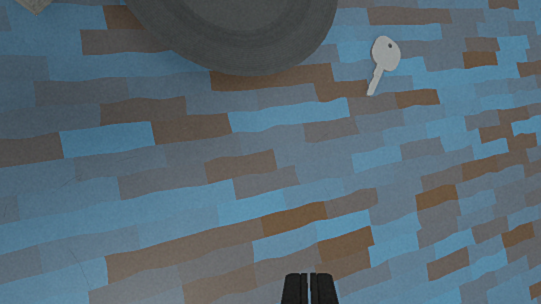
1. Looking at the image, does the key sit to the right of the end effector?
yes
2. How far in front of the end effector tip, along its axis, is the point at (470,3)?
around 294 mm
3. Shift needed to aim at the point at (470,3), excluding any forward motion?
right by 161 mm / up by 86 mm
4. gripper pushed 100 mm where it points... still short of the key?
yes
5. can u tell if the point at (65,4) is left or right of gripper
left
